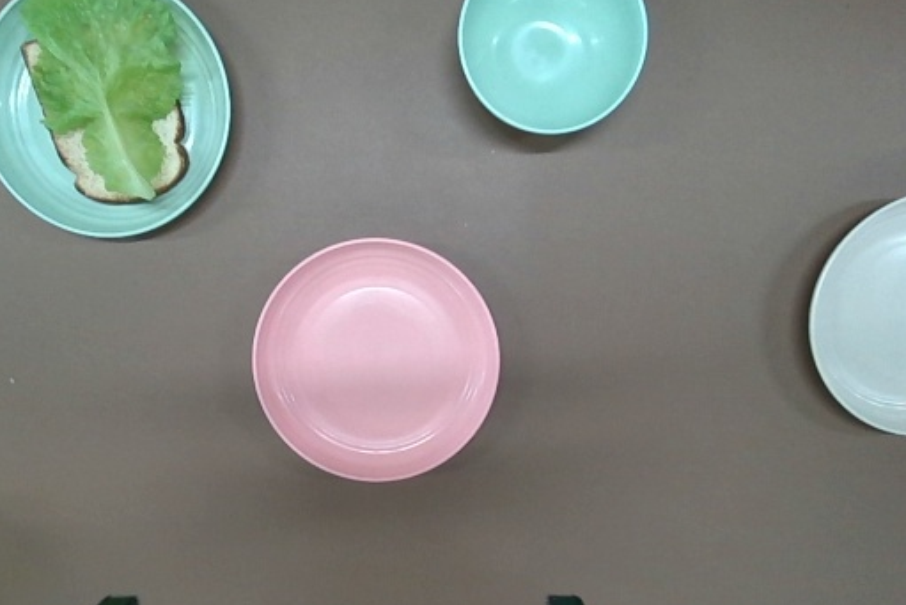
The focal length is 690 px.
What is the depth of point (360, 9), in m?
0.537
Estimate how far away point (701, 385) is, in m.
0.573
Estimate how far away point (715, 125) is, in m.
0.542
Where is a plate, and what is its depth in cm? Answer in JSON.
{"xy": [376, 357], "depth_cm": 57.4}
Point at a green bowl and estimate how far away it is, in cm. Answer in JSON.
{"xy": [554, 15], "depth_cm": 52.2}
